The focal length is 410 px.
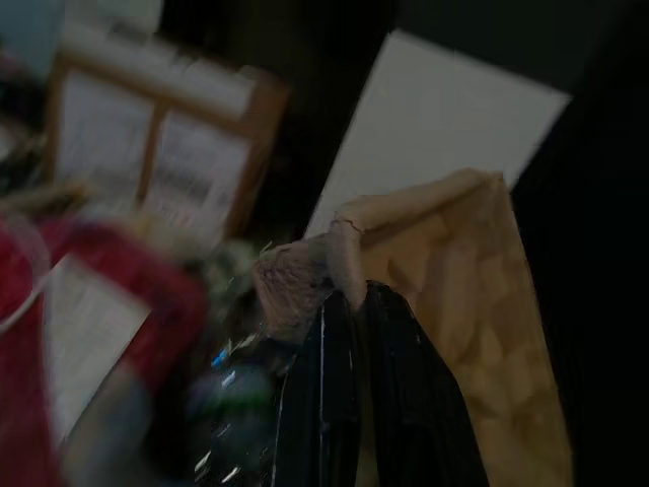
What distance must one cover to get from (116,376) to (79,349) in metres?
0.030

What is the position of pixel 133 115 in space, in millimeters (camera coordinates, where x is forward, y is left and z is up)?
(498, 231, 149)

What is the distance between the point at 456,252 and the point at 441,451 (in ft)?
0.335

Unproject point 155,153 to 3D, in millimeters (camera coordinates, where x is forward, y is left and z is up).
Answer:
(505, 206, 104)

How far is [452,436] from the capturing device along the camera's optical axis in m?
0.066

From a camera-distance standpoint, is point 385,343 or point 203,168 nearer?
point 385,343

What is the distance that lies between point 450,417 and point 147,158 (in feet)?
1.689

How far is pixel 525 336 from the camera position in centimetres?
16.1

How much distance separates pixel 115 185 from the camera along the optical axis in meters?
0.520

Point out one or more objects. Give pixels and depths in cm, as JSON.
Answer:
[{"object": "brown paper bag", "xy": [465, 273], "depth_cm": 15.7}]

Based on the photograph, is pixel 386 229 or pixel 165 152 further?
pixel 165 152

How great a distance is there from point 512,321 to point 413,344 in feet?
0.321

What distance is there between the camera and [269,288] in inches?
5.19

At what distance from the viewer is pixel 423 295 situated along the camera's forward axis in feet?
0.459

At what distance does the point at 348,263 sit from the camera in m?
0.102

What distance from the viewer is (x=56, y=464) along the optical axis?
219 millimetres

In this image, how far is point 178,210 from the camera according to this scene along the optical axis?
1.695 ft

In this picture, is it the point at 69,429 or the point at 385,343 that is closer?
the point at 385,343
